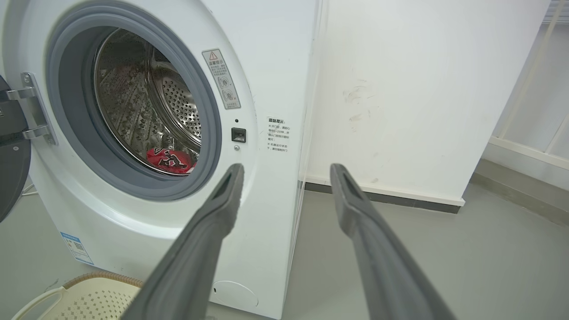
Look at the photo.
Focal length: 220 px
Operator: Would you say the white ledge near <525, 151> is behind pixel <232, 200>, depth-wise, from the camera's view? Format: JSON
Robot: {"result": true}
